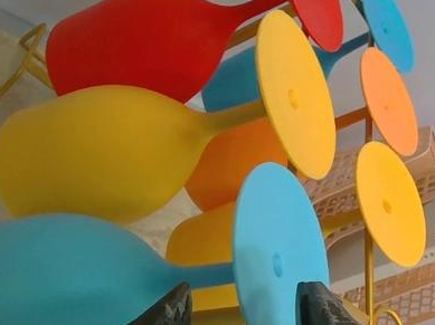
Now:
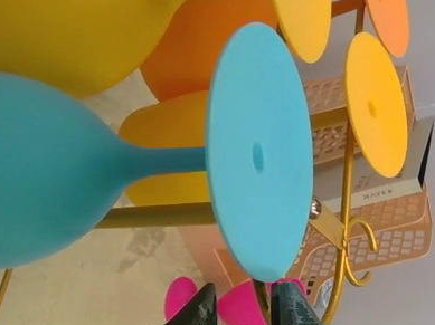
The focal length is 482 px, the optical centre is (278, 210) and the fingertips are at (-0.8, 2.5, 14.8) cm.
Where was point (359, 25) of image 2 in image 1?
[368, 131]
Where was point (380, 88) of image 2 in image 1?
[393, 187]
